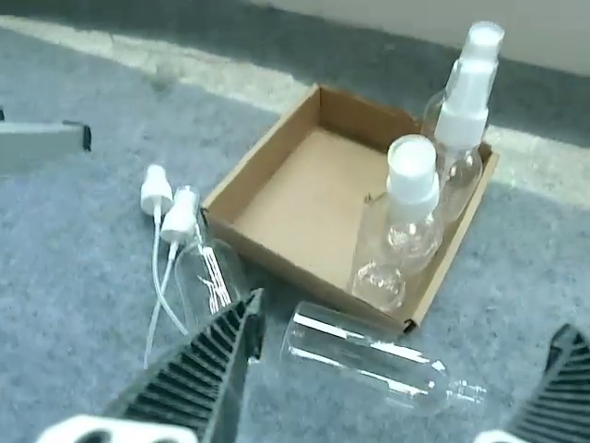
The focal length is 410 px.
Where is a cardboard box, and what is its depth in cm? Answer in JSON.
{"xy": [288, 207], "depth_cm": 31.7}
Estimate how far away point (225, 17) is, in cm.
46.6
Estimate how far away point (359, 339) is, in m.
0.262
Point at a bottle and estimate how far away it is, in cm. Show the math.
Position in the image: (209, 276)
Edges: (176, 282), (230, 246)
Apparent size = √((230 - 176)² + (282 - 246)²) = 65 px
Physical size ≈ 4.5 cm
Distance from the camera = focal length · physical size / apparent size = 410 · 4.5 / 65 = 28.4 cm
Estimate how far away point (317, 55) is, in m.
0.428
